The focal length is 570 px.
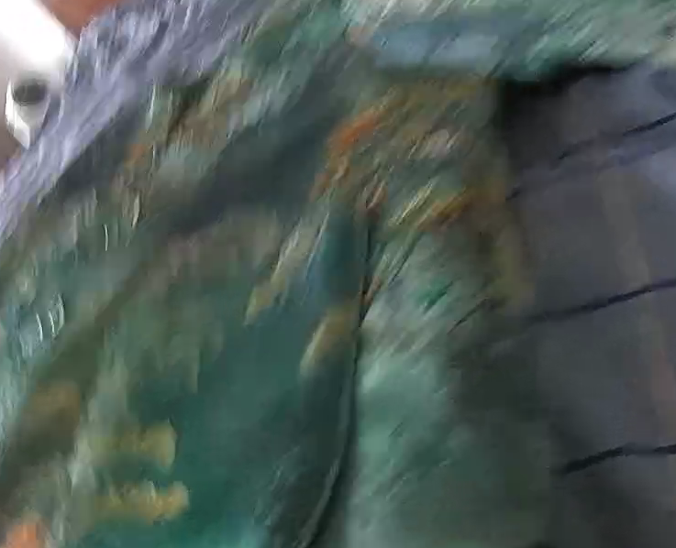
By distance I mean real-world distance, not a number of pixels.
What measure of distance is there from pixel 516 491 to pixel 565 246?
9.9 cm

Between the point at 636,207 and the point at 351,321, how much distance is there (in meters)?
0.105

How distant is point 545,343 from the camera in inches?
6.11

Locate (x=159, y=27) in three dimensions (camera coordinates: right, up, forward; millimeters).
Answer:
(-451, 638, 1277)

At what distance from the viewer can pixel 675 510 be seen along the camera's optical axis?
0.339ft

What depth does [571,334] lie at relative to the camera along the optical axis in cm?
15.3

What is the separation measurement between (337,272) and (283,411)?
50 mm

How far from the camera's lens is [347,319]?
165mm

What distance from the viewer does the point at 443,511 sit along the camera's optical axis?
0.347 feet

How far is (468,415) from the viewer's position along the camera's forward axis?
121 millimetres

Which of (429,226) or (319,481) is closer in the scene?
(319,481)

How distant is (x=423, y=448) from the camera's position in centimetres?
11.8

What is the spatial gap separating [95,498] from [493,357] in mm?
143

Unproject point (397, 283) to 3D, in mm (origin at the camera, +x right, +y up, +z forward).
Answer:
(17, -3, 164)

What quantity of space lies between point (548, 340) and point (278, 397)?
0.261 feet

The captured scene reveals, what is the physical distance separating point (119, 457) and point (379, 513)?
113 mm

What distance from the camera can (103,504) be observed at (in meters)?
0.172

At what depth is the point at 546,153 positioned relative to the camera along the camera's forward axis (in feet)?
0.707

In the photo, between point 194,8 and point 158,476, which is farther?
point 194,8

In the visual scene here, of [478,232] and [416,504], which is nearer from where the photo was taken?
[416,504]

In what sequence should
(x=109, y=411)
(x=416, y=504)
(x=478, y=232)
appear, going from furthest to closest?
(x=109, y=411) → (x=478, y=232) → (x=416, y=504)

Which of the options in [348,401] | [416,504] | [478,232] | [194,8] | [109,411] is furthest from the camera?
[194,8]

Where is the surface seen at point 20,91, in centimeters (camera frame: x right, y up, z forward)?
(-134.5, 86.2, 206.4)
